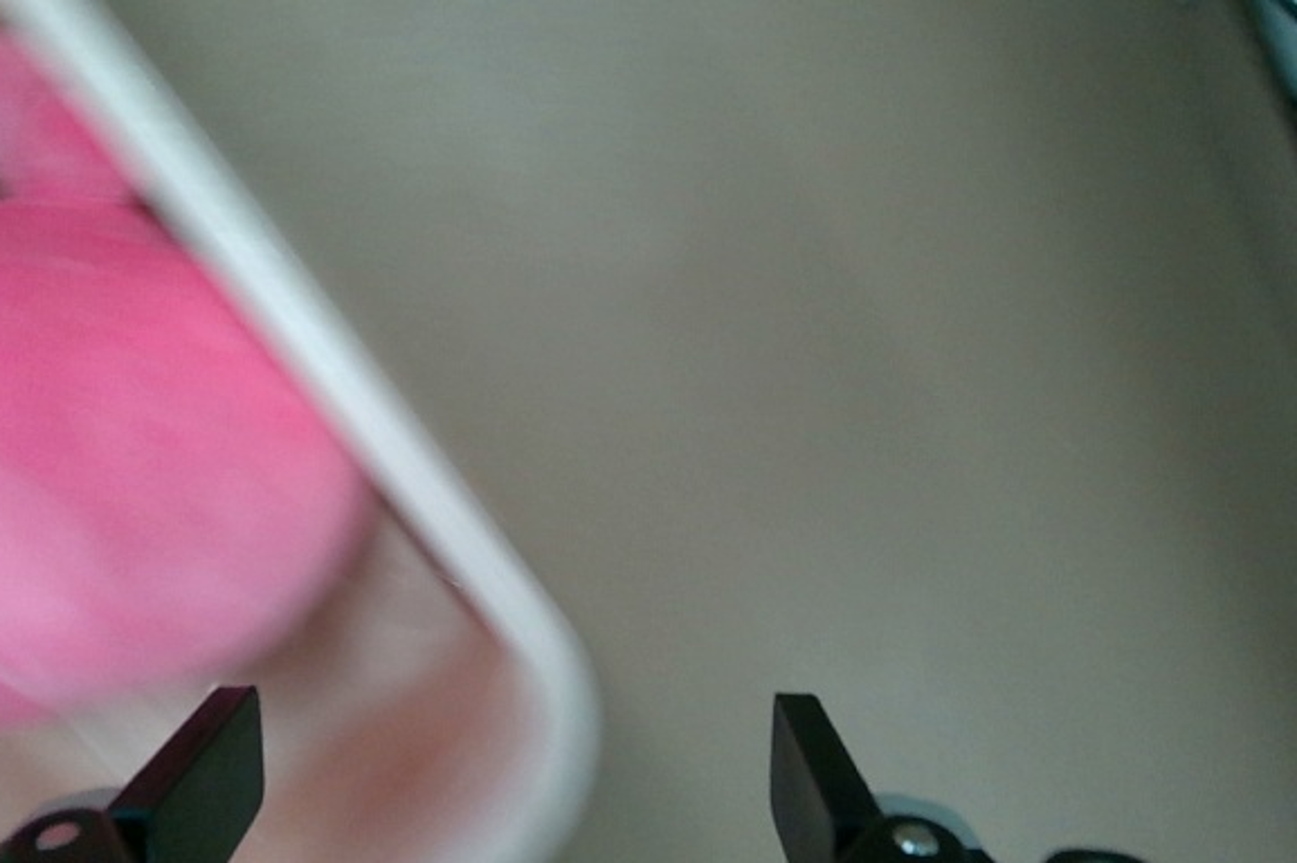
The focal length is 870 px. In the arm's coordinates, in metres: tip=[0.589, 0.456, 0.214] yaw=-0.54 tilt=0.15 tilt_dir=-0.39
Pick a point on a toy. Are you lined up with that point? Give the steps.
Toy: pixel (70, 464)
Spot straight below the gripper: (500, 590)
Error right in the image ≈ -0.121 m
Error up in the image ≈ 0.034 m
Image right, in the arm's axes = (cos(yaw), sin(yaw)) = (cos(-0.54), sin(-0.54)) = (0.858, -0.514)
Image up, in the arm's axes = (-sin(yaw), cos(yaw)) = (0.514, 0.858)
Move = error right · image right + error up · image up = -0.121 · (0.858, -0.514) + 0.034 · (0.514, 0.858) = (-0.086, 0.091) m
New position = tip + move = (0.589, 0.456) + (-0.086, 0.091) = (0.503, 0.547) m
Distance to move = √((-0.086)² + 0.091²) = 0.125 m
Lined up (within 0.02 m)? 0.125 ≥ 0.02, so no
